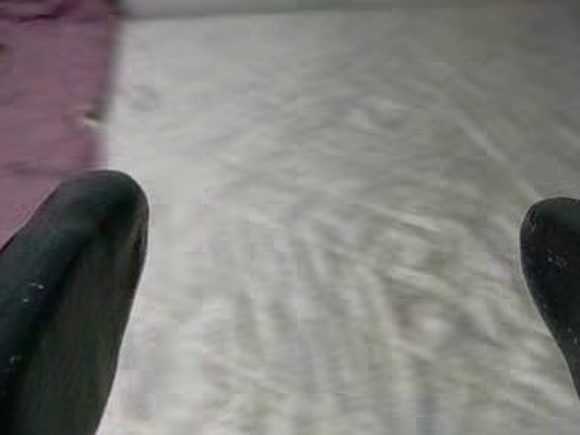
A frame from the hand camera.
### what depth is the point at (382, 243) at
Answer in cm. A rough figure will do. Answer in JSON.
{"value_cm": 70}

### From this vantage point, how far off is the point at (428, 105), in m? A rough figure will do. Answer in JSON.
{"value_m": 0.98}

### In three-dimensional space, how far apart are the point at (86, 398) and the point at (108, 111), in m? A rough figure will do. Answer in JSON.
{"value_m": 0.93}

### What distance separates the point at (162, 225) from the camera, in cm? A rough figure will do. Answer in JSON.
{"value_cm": 72}

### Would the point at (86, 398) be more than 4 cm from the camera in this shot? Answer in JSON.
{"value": true}

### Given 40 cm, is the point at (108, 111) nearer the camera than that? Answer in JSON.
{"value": false}

